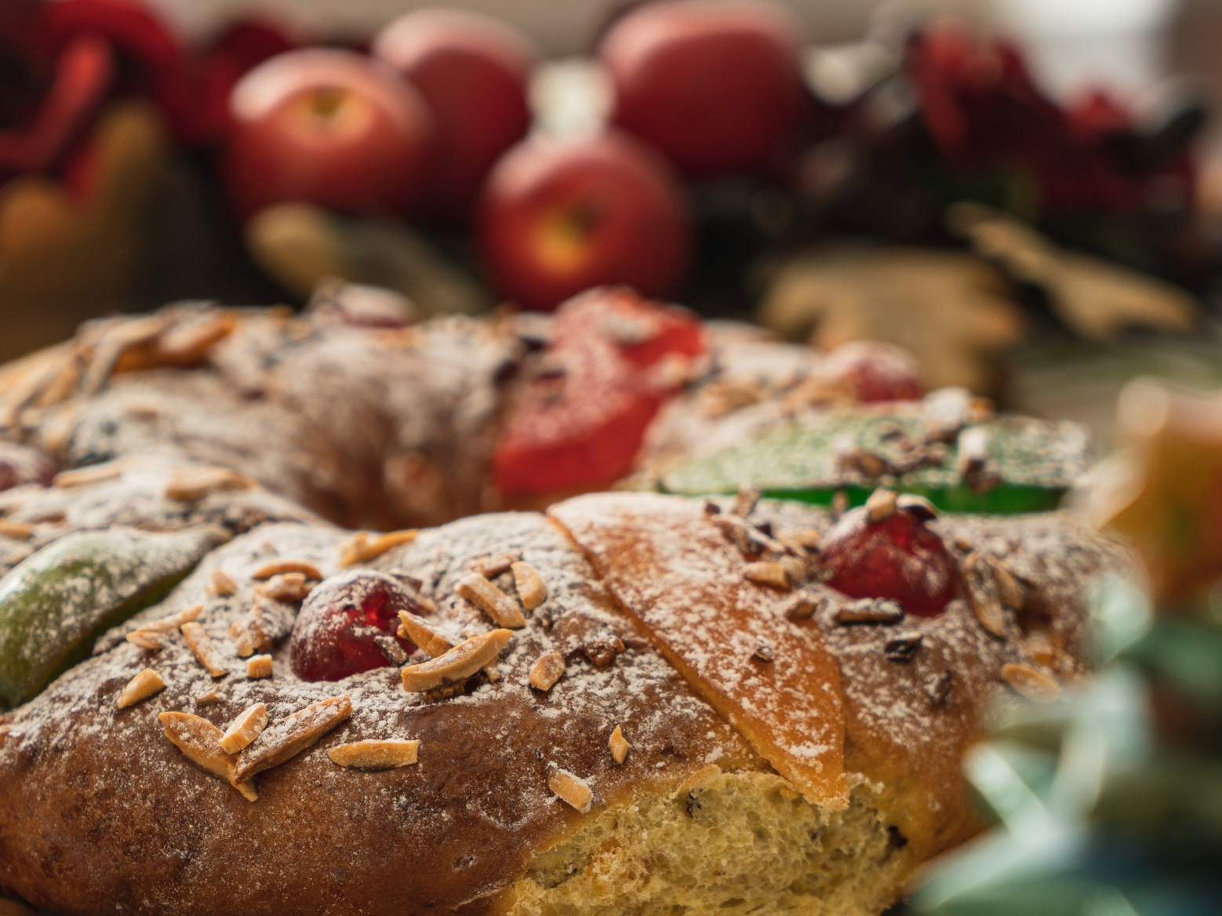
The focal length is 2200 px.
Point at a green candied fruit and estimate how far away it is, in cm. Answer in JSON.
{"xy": [71, 603], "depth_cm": 34.6}
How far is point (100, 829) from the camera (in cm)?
33.0
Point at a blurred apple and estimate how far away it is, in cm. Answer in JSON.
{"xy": [583, 220], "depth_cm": 56.0}
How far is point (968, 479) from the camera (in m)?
0.380
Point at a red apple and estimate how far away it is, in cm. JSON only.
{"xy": [326, 136], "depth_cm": 55.7}
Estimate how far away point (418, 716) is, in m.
0.325
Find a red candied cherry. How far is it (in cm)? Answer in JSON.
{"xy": [891, 555], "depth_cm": 34.8}
